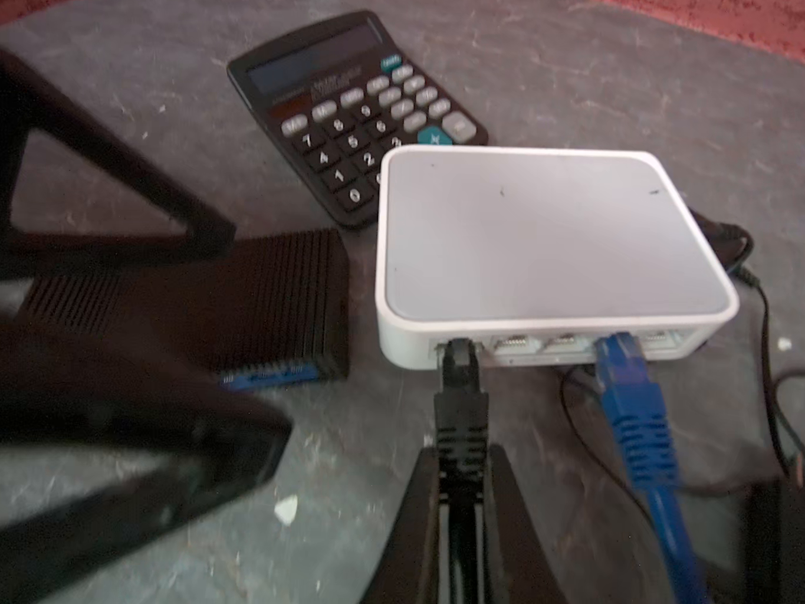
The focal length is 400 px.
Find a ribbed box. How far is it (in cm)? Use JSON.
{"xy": [237, 304], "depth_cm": 18.0}
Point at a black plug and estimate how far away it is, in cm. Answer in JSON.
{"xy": [459, 390], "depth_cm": 9.7}
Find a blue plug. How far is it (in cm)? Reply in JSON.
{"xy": [630, 409], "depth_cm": 9.8}
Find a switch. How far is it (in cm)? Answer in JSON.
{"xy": [550, 242], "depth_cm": 12.1}
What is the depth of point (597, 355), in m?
0.110
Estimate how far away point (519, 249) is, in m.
0.118
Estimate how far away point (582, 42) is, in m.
0.367
